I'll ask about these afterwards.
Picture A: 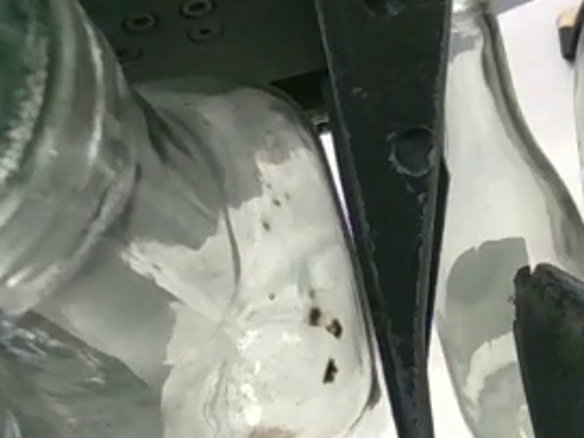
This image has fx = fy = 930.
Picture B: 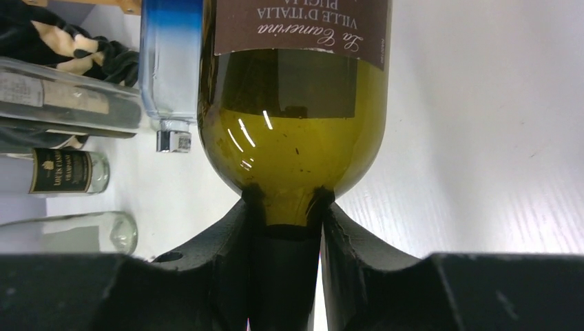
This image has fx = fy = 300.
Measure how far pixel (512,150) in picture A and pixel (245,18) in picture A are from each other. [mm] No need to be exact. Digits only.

261

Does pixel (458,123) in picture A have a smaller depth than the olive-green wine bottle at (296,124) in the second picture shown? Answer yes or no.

No.

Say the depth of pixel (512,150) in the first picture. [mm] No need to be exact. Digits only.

401

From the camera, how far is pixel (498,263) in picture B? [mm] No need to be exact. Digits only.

34

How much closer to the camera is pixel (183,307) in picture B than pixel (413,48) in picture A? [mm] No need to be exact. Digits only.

95

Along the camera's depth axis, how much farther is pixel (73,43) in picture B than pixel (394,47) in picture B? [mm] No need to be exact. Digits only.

223

